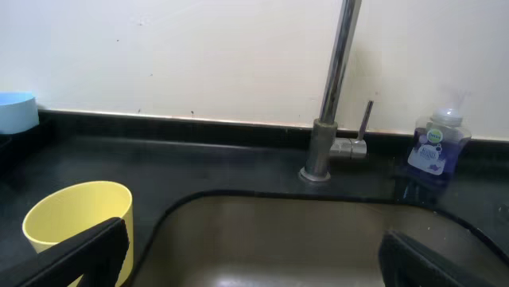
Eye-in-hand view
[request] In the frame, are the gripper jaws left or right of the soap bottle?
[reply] Left
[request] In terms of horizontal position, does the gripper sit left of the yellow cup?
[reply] Nope
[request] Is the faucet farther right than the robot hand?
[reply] Yep
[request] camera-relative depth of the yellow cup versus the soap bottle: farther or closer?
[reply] Closer
